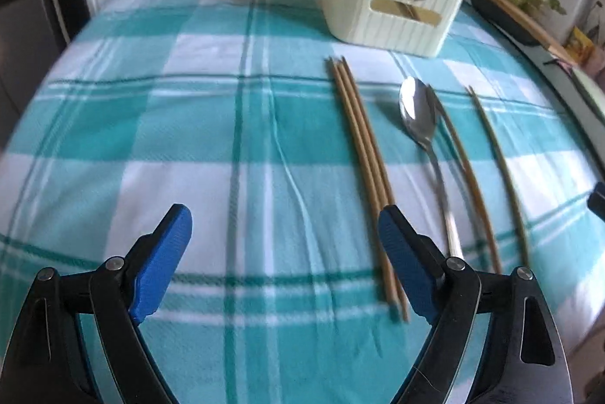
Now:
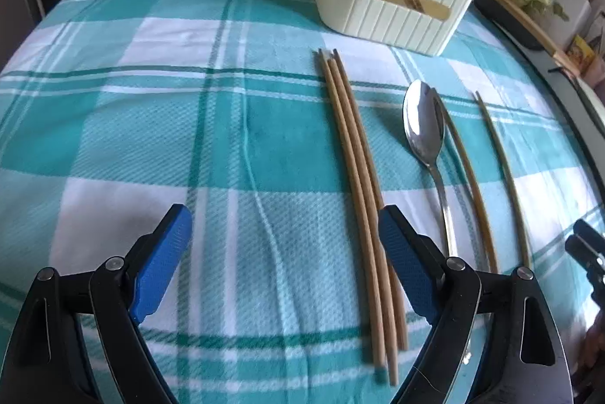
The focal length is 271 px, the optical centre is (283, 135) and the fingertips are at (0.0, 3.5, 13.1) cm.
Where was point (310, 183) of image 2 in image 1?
[328, 158]
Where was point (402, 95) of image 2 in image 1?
[399, 90]
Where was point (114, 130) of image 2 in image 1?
[166, 124]
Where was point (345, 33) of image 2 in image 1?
[351, 42]
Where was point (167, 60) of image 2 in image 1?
[204, 69]
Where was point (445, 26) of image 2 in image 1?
[437, 31]
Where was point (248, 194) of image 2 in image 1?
[279, 167]
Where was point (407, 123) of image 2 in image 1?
[404, 111]
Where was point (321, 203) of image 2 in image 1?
[336, 173]
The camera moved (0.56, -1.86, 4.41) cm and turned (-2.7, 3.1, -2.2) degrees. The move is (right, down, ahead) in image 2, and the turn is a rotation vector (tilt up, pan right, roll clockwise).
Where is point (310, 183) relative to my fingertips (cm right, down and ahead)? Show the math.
In image 1: (328, 158)
Lens distortion: small
Without the rotation = (328, 158) rotated by (2.7, -3.1, 2.2) degrees = (312, 146)
Disparity in y = 146 - 183 = -37 px
Pixels from centre = 146 - 135 = 11 px
Depth = (focal length * move down - pixels from centre * move ahead) / disparity = (271 * (-1.86) - 11 * 4.41) / (-37) = (-504.06 - 48.51) / (-37) = -552.57 / (-37) = 14.9 cm
Right of the camera = (x - centre x) * depth / focal length = (310 - 283) * 14.9 / 271 = 1.5 cm
Down from the camera = (y - centre y) * depth / focal length = (183 - 135) * 14.9 / 271 = 2.6 cm
From the fingertips = (right, down, depth) - fingertips = (1.5, 2.6, 14.9) - (0.0, 3.5, 13.1) = (1.5, -0.9, 1.8) cm
Between the fingers? no
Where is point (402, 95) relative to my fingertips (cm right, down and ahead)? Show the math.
In image 1: (399, 90)
Lens distortion: too large to triangulate
Depth by eye ≈ 21.5 cm
Right of the camera ≈ 10.2 cm
Down from the camera ≈ -3.4 cm
From the fingertips = (right, down, depth) - fingertips = (10.2, -3.4, 21.5) - (0.0, 3.5, 13.1) = (10.2, -6.9, 8.4) cm
Between the fingers? no
